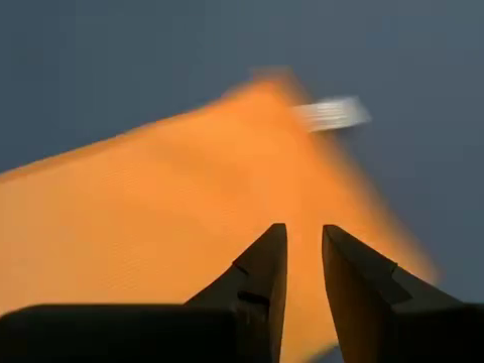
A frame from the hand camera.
Prompt: How far is the white tag from the end effector fingertips, in inches?
Response: 5.4

Prompt: left or right of the gripper, the cloth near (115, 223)?
Response: left

Prompt: how far in front of the tool tip is the cloth, along the approach
I need it in inches.
Response: 2.6

